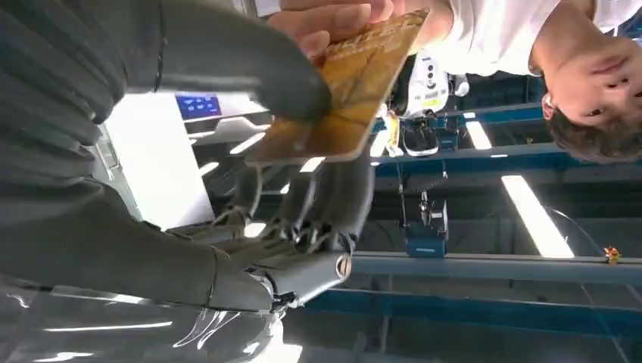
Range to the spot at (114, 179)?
around 2938mm
